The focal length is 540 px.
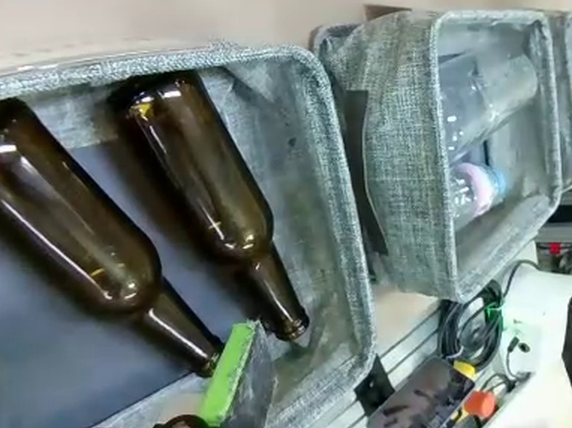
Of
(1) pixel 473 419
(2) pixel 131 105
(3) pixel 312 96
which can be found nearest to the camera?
(2) pixel 131 105

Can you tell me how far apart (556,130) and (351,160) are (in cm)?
30.9

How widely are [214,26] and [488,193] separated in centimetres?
30.1

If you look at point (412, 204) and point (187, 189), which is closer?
point (187, 189)

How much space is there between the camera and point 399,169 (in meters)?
0.374

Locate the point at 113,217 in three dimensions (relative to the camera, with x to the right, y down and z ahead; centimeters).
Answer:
(-8.7, 0.3, 26.4)

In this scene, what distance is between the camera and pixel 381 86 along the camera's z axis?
365 mm

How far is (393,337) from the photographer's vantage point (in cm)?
50.9

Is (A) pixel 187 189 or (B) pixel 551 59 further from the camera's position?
(B) pixel 551 59

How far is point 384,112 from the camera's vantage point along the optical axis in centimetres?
36.6

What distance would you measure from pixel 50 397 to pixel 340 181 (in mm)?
216

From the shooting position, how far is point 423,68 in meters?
0.344

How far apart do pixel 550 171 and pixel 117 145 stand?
0.485 metres

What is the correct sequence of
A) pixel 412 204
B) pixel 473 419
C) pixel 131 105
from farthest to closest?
pixel 473 419 → pixel 412 204 → pixel 131 105

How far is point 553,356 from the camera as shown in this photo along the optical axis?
86.0 cm

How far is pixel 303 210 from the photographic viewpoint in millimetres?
369

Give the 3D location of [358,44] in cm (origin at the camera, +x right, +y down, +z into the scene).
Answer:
(5.3, -12.5, 38.5)

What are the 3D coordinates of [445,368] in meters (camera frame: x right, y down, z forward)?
(0.208, 0.207, 0.677)

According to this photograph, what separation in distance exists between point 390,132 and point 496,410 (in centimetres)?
71.4

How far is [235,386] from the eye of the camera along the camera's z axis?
0.118m

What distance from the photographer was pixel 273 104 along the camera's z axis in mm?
347

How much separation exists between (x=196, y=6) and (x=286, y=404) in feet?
0.875
